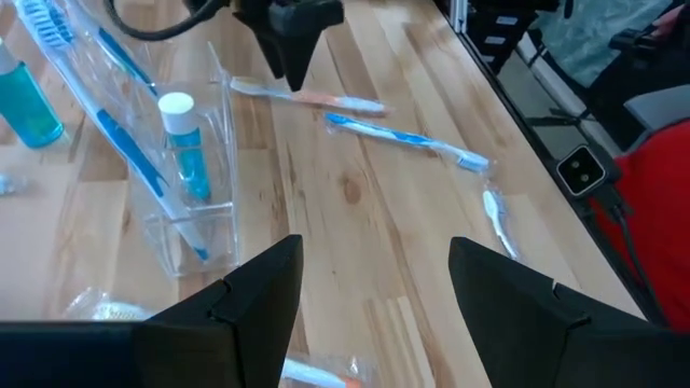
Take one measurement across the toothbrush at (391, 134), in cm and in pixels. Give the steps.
Physical span: about 18.7 cm
Endpoints: (327, 113), (487, 166)
Span in pixels = sqrt((487 - 327)^2 + (166 - 113)^2) = 169 px
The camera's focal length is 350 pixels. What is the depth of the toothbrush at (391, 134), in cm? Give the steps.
Depth = focal length * physical span / span in pixels = 350 * 18.7 / 169 = 38.7 cm
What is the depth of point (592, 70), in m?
2.047
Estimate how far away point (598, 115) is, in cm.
203.1
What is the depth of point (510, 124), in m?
0.459
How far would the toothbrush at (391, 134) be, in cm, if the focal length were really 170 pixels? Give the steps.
Depth = focal length * physical span / span in pixels = 170 * 18.7 / 169 = 18.8 cm
